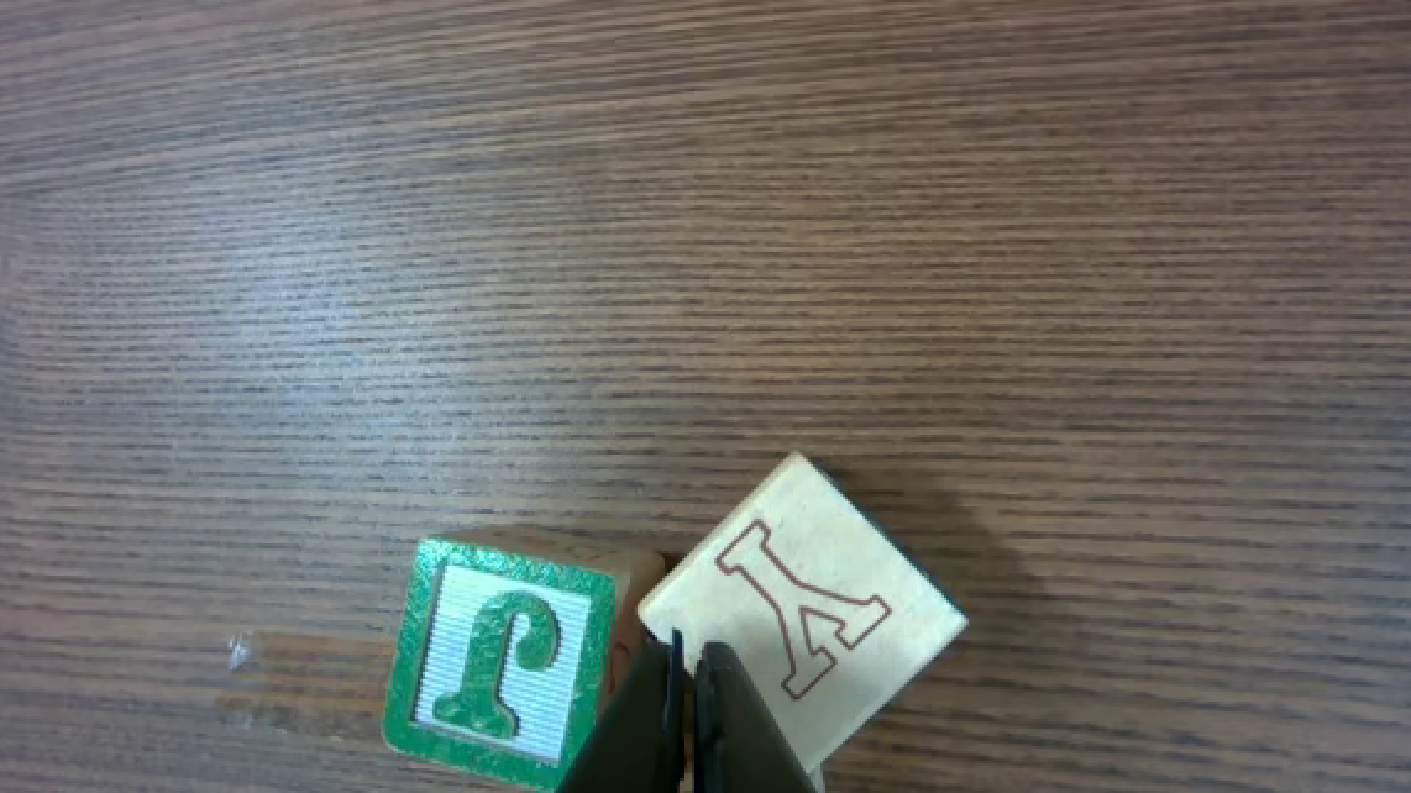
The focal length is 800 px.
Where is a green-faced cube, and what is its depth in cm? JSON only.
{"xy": [510, 613], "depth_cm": 10.8}
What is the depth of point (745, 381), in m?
0.135
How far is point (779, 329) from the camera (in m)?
0.135
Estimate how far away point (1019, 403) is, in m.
0.126
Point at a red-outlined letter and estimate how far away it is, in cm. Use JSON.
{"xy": [801, 601], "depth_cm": 9.9}
